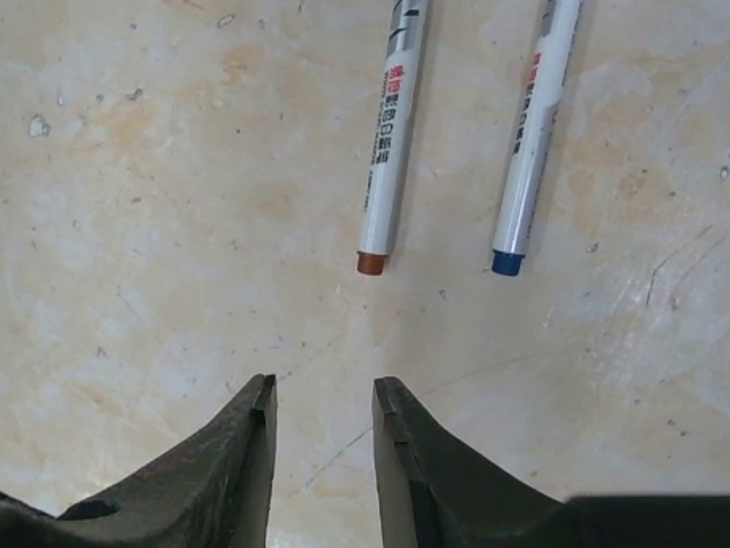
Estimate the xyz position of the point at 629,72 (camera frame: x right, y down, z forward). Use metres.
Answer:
(0.079, -0.060, 0.191)

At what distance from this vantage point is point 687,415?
0.206 metres

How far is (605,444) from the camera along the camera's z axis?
21.3 cm

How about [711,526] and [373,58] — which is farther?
[373,58]

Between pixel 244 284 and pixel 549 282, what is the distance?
10.7 cm

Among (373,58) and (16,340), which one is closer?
(373,58)

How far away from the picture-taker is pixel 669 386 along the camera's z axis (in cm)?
20.5

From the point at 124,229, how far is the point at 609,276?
17.3cm

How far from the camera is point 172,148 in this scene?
0.738 ft

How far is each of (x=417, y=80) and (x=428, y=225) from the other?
4.6 centimetres

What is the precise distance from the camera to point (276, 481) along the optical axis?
9.52 inches

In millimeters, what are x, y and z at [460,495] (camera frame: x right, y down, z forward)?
(12, 28, 78)

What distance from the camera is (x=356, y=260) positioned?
0.219 m

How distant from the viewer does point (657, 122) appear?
192 mm

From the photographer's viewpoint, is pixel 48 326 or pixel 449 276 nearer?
pixel 449 276

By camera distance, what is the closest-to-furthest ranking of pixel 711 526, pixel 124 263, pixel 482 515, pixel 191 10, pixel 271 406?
1. pixel 711 526
2. pixel 482 515
3. pixel 271 406
4. pixel 191 10
5. pixel 124 263

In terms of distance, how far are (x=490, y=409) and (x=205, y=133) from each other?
139 millimetres

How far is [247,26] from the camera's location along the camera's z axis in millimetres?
211

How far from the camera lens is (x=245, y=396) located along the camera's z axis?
0.124 meters

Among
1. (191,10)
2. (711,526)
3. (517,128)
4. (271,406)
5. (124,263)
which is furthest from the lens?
(124,263)

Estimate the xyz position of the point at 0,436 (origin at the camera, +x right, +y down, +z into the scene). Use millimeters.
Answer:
(-161, 72, 266)

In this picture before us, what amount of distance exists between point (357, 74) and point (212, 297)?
0.095 m
